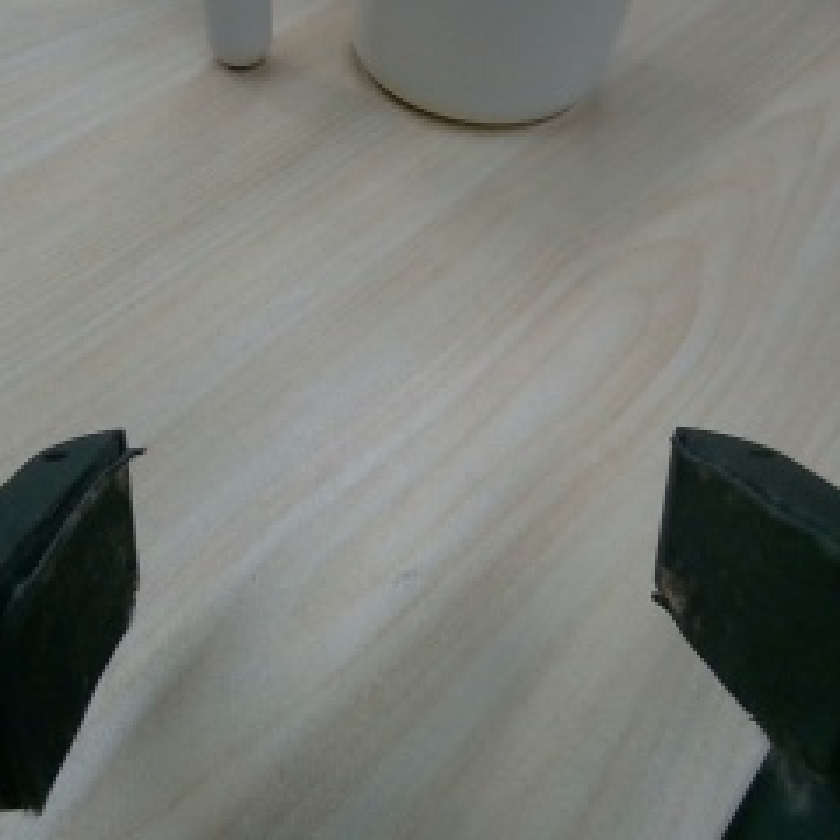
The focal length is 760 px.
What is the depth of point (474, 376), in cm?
15.6
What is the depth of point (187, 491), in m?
0.137
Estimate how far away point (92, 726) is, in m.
0.114
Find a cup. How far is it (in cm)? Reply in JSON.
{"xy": [495, 61], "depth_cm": 18.4}
